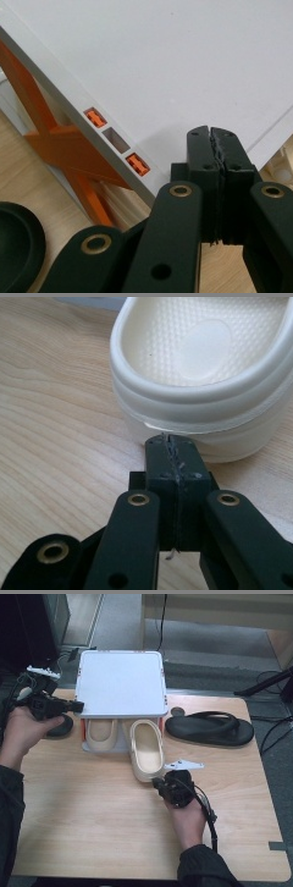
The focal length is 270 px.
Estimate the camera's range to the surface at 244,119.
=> 5.0in from the camera.
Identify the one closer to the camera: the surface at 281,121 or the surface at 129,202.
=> Pretty sure it's the surface at 281,121.
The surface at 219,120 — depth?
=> I'd estimate 4.9in.
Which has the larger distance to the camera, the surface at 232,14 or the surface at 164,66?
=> That would be the surface at 232,14.
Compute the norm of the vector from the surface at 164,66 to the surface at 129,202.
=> About 4.6in.
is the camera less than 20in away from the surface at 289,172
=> Yes
